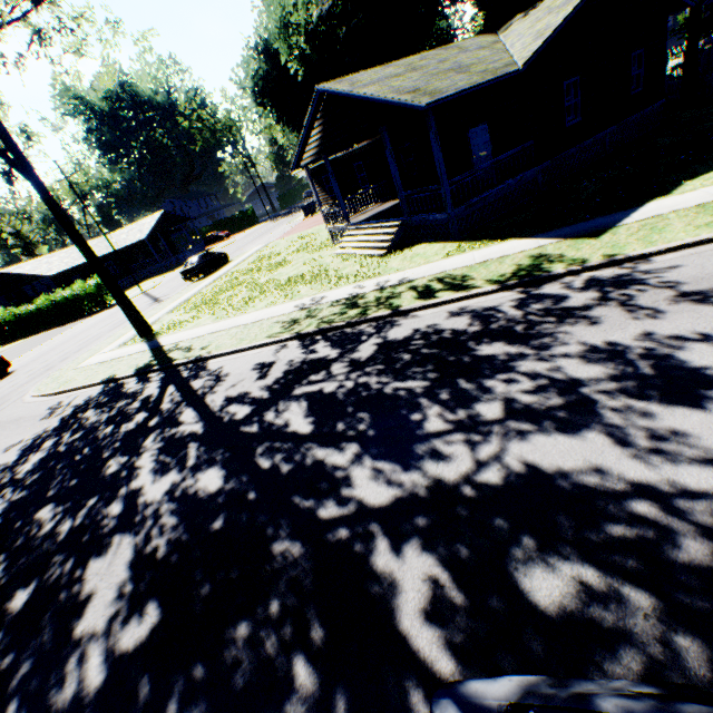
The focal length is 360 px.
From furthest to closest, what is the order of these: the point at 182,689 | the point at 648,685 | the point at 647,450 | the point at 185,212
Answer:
the point at 185,212
the point at 647,450
the point at 182,689
the point at 648,685

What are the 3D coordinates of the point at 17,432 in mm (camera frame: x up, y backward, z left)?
(-2617, -12227, 11634)

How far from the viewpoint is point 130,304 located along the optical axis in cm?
1728

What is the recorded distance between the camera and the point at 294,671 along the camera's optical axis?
3.40 meters

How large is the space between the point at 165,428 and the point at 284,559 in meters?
5.67

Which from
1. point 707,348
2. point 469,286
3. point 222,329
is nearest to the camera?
point 707,348

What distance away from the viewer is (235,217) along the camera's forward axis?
61500mm

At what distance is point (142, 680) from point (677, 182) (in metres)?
16.2

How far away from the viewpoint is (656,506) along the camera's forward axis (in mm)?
3541

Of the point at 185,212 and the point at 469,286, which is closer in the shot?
the point at 469,286

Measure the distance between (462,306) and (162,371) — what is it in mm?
10265

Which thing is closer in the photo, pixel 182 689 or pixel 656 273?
pixel 182 689

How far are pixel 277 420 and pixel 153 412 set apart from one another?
4.66m

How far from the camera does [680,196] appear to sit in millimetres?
9500

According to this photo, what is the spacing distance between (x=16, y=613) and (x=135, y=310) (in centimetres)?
1478

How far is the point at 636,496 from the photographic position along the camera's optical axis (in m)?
3.68

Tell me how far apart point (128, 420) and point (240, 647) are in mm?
7994

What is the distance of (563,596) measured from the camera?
126 inches

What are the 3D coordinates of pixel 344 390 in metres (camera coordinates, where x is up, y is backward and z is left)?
(-0.70, -7.31, 0.24)

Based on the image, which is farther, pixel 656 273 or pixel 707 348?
pixel 656 273

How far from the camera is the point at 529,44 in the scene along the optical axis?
1295cm

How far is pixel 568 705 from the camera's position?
5.70 feet

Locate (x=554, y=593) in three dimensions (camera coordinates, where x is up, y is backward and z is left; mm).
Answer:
(-2149, -3236, -1795)
